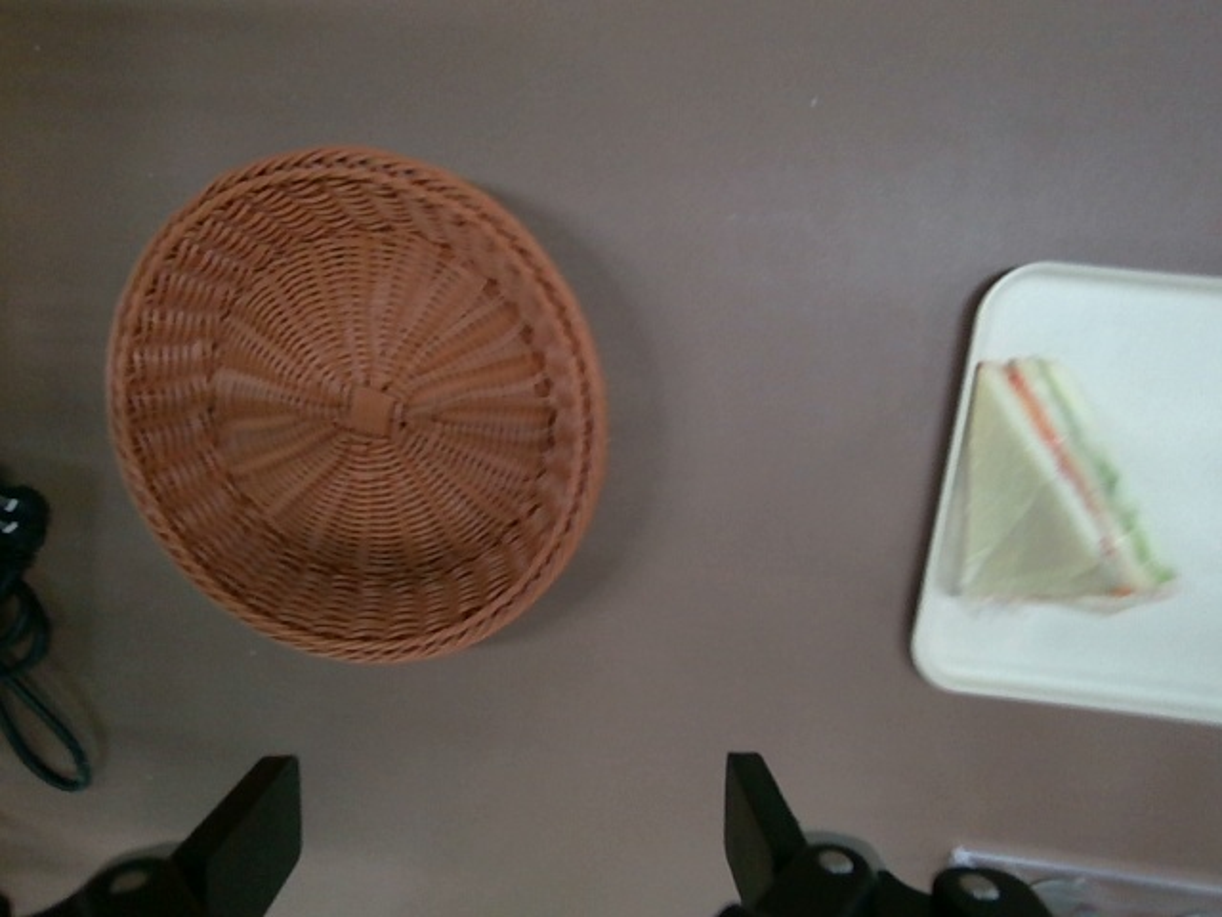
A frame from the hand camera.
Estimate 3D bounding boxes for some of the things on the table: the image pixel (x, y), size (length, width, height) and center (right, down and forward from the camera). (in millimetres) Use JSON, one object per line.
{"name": "brown wicker basket", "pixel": [354, 400], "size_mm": [281, 278, 57], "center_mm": [-143, -27, 443]}

